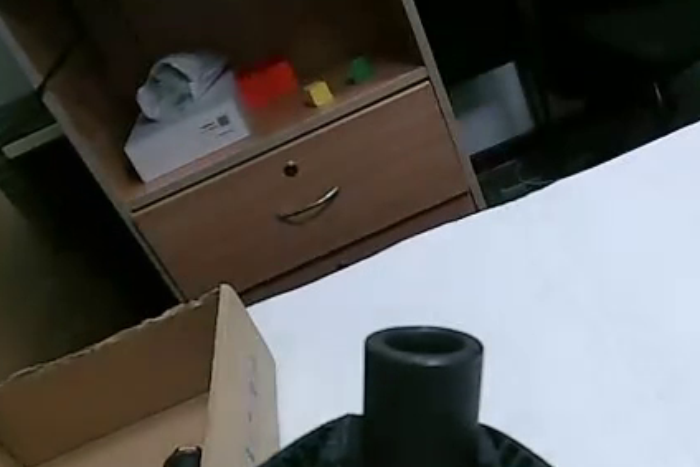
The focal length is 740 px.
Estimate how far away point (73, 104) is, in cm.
114.8
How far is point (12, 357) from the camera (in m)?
1.305
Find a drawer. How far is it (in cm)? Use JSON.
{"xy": [378, 175], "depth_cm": 117.6}
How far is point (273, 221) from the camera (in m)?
1.188
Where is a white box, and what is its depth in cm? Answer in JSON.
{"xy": [187, 121], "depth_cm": 116.2}
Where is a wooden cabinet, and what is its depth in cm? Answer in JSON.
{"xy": [411, 10], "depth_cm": 107.1}
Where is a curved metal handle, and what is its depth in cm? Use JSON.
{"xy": [307, 210], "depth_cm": 118.5}
